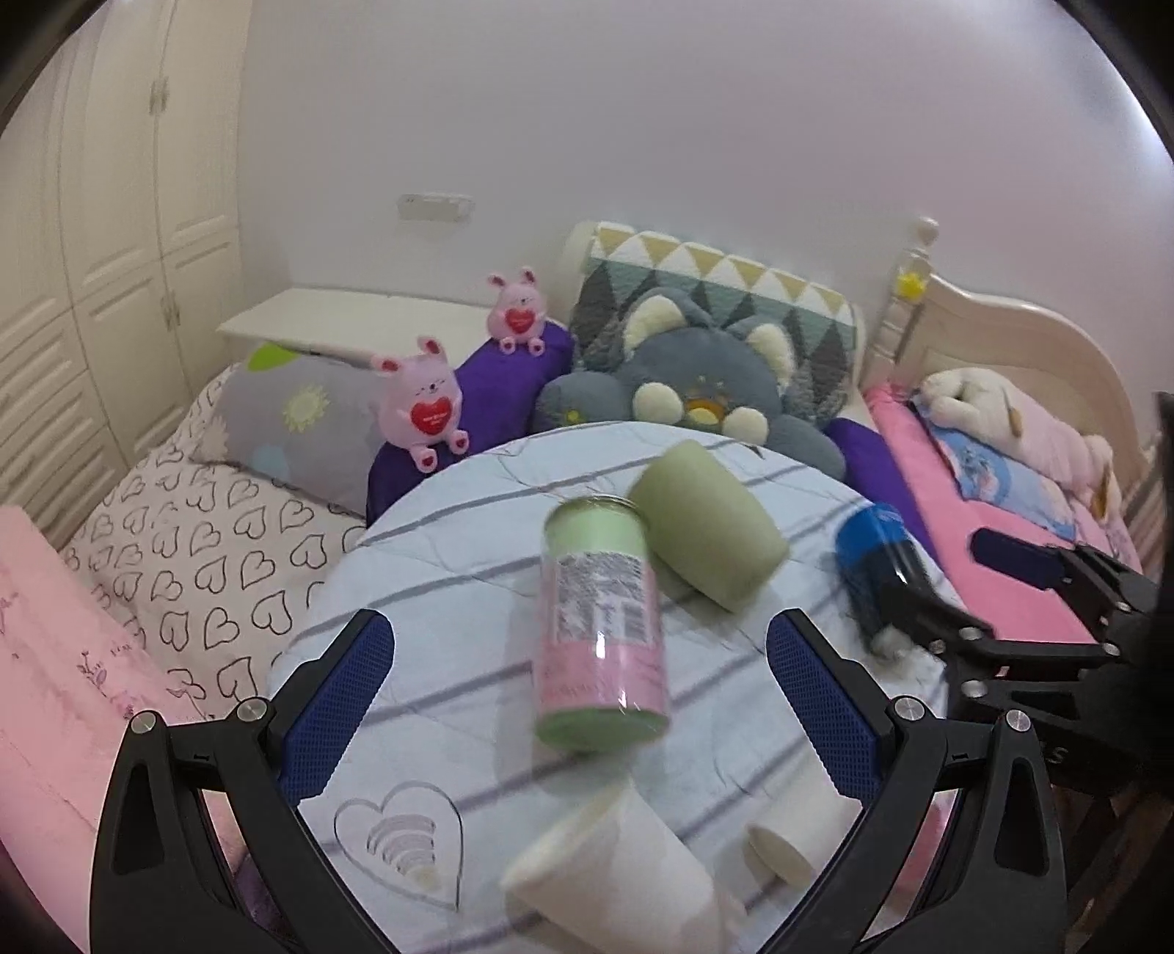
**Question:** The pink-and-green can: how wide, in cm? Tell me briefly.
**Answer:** About 6 cm across.

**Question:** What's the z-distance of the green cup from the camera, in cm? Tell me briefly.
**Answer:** Depth: 27 cm.

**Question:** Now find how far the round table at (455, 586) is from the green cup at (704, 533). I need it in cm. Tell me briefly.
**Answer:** My estimate is 16 cm.

